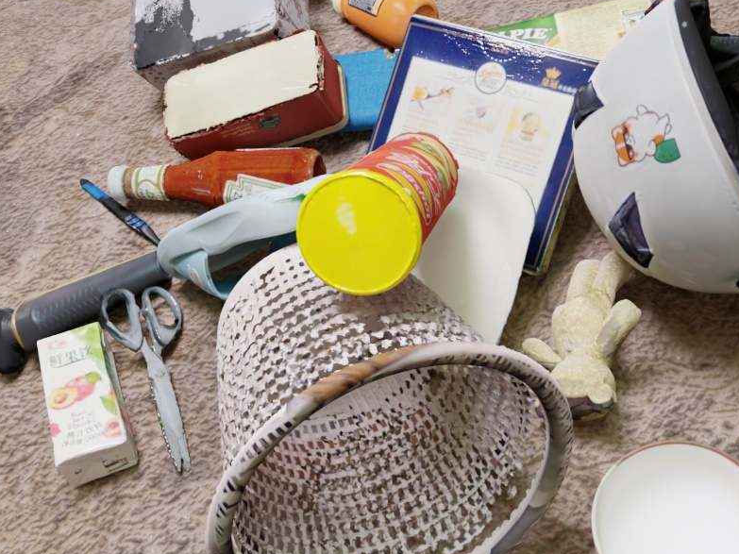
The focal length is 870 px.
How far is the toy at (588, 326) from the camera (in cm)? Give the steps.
Edge pixels: (614, 252), (575, 419)
Real span across the view ~ 13.1 cm
Apparent span = sqrt((614 - 575)**2 + (419 - 252)**2) = 171 px
Depth = focal length * real span / apparent span = 870 * 13.1 / 171 = 66.6 cm
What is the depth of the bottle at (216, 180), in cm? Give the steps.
Edge pixels: (110, 195), (323, 162)
Real span across the view ~ 20.3 cm
Apparent span = sqrt((323 - 110)**2 + (195 - 162)**2) = 216 px
Depth = focal length * real span / apparent span = 870 * 20.3 / 216 = 81.8 cm
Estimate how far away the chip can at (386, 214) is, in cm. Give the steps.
Edge pixels: (302, 256), (458, 165)
Real span across the view ~ 12.1 cm
Apparent span = sqrt((458 - 302)**2 + (256 - 165)**2) = 181 px
Depth = focal length * real span / apparent span = 870 * 12.1 / 181 = 58.2 cm
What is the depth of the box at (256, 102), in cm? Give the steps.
Edge pixels: (164, 132), (344, 74)
Real span across the view ~ 18.3 cm
Apparent span = sqrt((344 - 164)**2 + (132 - 74)**2) = 189 px
Depth = focal length * real span / apparent span = 870 * 18.3 / 189 = 84.2 cm
